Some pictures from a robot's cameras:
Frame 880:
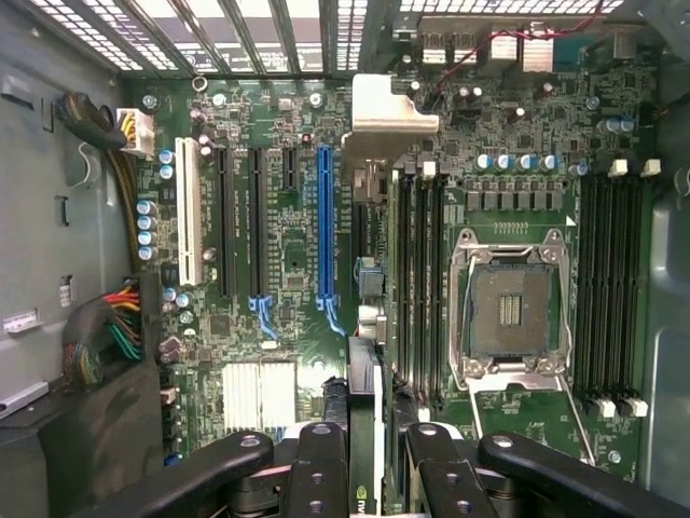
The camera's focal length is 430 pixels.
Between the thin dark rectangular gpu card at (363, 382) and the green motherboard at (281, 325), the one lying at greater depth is the green motherboard.
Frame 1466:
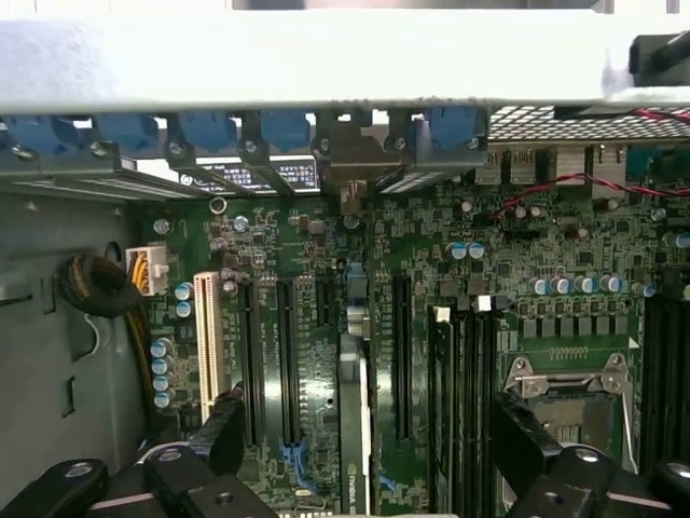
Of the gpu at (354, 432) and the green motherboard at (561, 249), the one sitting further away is the green motherboard.
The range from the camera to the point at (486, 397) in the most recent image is twenty-four centimetres.
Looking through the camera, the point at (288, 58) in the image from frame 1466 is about seven centimetres away.
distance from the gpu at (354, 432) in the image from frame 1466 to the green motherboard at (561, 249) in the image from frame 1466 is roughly fifteen centimetres
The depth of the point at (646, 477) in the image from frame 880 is twenty-seven centimetres.
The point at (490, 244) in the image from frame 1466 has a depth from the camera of twenty-three centimetres.
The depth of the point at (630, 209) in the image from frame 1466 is twenty-three centimetres.
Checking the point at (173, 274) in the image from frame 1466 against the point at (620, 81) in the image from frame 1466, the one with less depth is the point at (620, 81) in the image from frame 1466.
